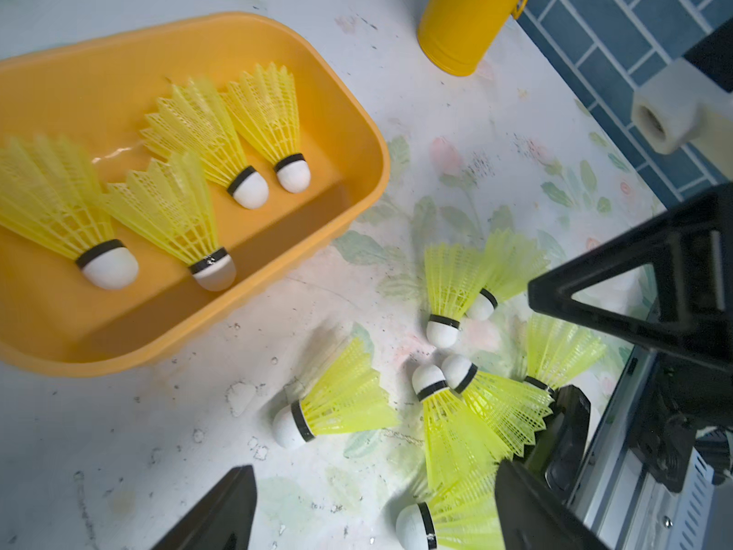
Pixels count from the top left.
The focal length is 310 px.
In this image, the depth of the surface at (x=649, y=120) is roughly 0.173 metres.
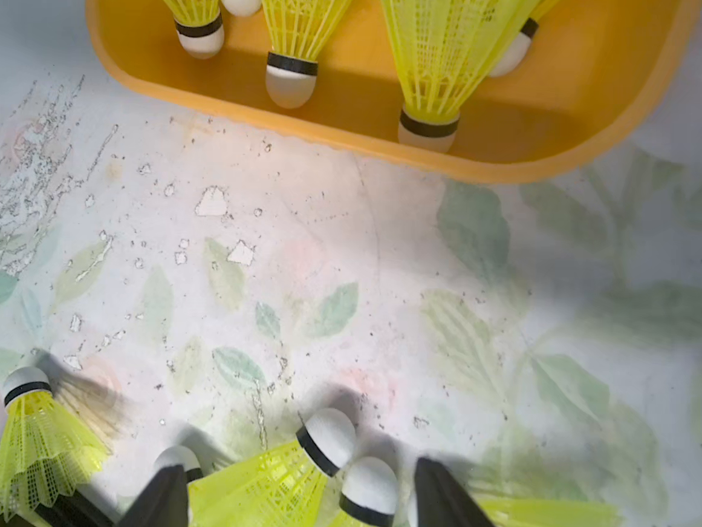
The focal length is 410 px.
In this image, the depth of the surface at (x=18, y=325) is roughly 0.266 metres.
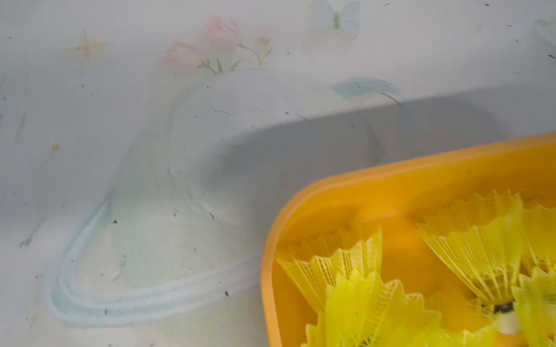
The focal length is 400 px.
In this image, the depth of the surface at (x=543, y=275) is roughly 0.245 metres.
